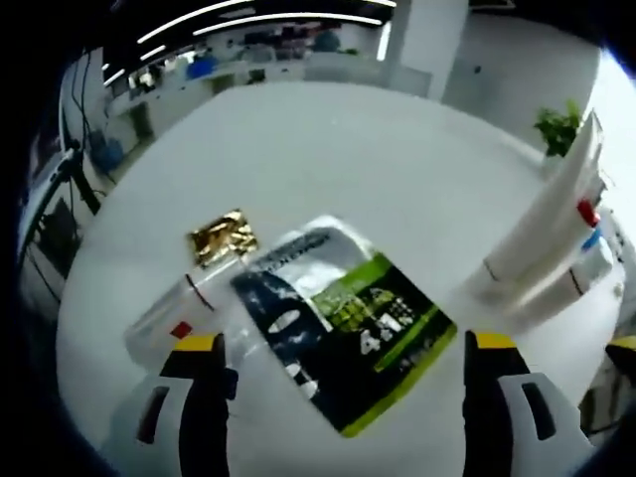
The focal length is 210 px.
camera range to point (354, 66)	117.2 centimeters.
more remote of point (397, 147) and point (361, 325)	Point (397, 147).
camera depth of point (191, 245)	16.9 centimeters.
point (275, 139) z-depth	30.7 centimeters.
